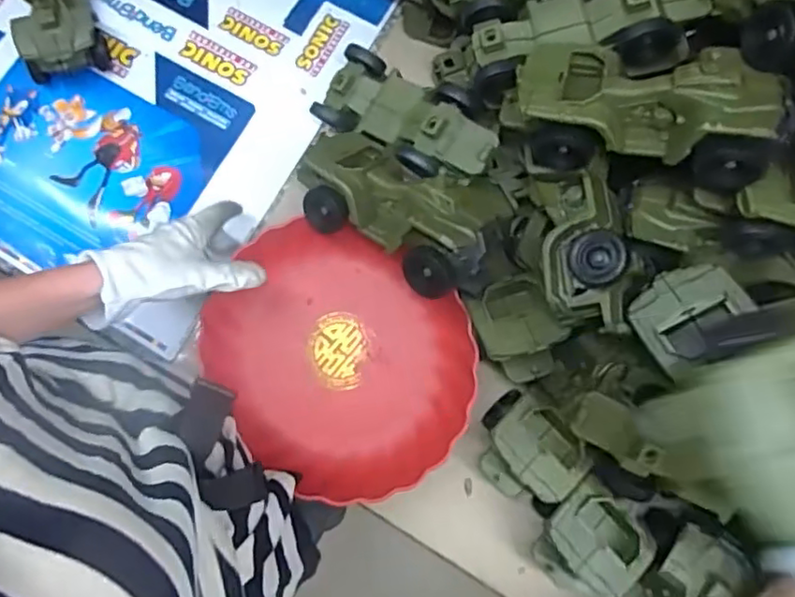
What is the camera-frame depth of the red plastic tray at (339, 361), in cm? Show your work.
Edges: (346, 227), (344, 505)
Actual span across the view ~ 25.7 cm
Span in the image = sqrt((346 - 344)**2 + (505 - 227)**2) = 278 px
Focal length ~ 630 px
Distance = focal length * actual span / span in the image = 630 * 25.7 / 278 = 58.2 cm
